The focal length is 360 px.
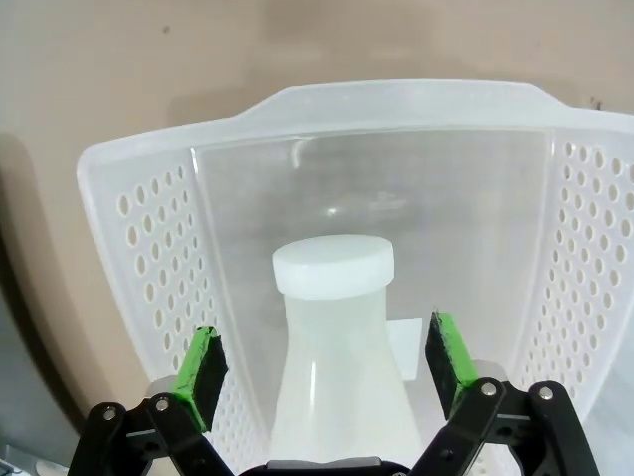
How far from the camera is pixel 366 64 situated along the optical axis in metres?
0.15

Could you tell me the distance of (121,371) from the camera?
0.23m

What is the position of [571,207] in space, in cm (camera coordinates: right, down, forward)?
(13.0, -1.6, 15.4)

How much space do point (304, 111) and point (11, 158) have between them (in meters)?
0.21

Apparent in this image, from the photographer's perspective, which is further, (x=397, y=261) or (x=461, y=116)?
(x=397, y=261)

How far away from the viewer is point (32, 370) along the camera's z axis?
0.24 metres

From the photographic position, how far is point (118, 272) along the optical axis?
0.11m

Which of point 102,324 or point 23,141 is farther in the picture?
point 102,324

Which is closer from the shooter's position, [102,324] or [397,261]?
[397,261]

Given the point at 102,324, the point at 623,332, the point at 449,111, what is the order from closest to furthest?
1. the point at 449,111
2. the point at 623,332
3. the point at 102,324

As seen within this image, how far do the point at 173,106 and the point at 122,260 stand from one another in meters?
0.08

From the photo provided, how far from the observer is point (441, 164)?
6.61 inches

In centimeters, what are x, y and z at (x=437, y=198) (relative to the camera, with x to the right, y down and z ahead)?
(6.0, -2.0, 17.4)

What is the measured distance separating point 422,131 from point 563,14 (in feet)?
0.35

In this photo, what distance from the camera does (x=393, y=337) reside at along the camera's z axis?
0.21m

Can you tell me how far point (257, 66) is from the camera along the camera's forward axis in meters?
0.15

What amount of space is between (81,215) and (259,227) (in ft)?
0.36

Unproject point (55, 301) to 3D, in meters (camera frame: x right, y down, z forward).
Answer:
(-0.186, 0.044, 0.208)

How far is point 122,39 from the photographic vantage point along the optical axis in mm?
144

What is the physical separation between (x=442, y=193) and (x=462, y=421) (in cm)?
12.1

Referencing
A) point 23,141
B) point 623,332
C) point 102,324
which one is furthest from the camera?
point 102,324

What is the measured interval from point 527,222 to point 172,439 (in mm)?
191

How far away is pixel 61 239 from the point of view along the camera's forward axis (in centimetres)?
18.8
